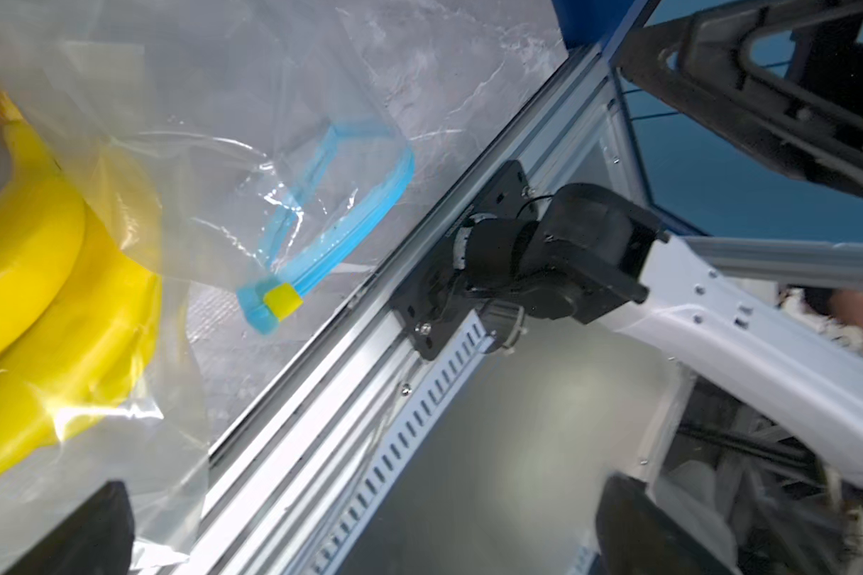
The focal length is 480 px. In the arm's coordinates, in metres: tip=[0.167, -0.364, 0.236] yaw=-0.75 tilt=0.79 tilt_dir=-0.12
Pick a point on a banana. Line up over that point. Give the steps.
Banana: at (73, 363)
Going straight down, the gripper lands at: (160, 351)
Offset right in the picture ≈ -0.034 m
Offset up in the picture ≈ 0.003 m
Picture right, in the arm's axes = (cos(yaw), sin(yaw)) = (cos(-0.75), sin(-0.75)) = (0.732, -0.682)
Picture up, in the arm's axes = (-sin(yaw), cos(yaw)) = (0.682, 0.732)
Move = offset right · picture right + offset up · picture up = -0.034 · (0.732, -0.682) + 0.003 · (0.682, 0.732) = (-0.023, 0.025) m
New position = tip + move = (0.167, -0.364) + (-0.023, 0.025) = (0.144, -0.339) m
Distance to move = √((-0.023)² + 0.025²) = 0.034 m
Already lined up (within 0.02 m)? 0.034 ≥ 0.02, so no
